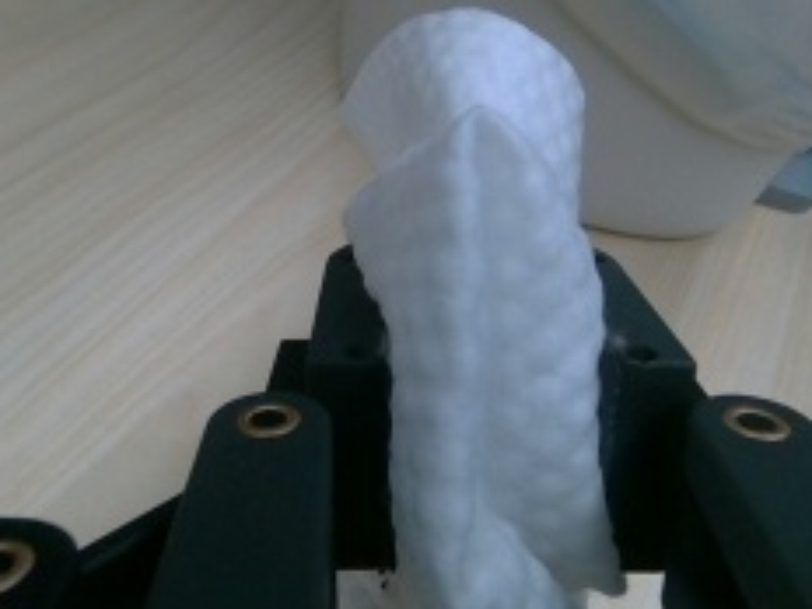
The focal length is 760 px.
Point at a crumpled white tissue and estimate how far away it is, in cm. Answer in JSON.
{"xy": [481, 337], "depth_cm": 7.6}
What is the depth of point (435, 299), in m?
0.077
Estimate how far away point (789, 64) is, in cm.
21.2
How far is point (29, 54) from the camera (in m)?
0.297
